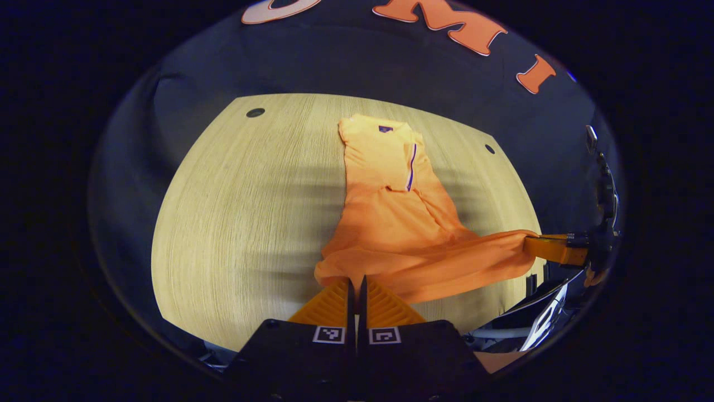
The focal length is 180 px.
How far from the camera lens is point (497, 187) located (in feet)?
1.417

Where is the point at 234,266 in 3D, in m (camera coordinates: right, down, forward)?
(-0.199, 0.111, 0.220)

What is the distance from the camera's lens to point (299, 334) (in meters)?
0.061

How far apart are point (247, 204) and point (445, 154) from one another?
0.507 meters

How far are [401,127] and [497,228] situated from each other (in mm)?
406

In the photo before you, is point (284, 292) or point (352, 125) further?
point (352, 125)

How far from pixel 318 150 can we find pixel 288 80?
1.192 feet

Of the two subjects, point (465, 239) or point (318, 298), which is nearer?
point (318, 298)

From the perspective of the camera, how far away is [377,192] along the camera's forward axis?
0.328 meters

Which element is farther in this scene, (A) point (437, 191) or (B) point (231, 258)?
(A) point (437, 191)

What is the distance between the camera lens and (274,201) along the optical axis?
29.1 cm

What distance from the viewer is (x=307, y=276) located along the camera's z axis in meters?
0.241

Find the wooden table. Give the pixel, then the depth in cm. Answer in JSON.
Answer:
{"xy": [245, 213], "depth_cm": 26.8}

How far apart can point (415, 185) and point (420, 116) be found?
14.73 inches

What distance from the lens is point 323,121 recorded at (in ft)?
1.397

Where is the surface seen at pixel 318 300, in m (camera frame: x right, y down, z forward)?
(-0.027, 0.075, 0.105)

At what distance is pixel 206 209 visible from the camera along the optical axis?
0.819ft

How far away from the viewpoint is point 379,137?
411 mm
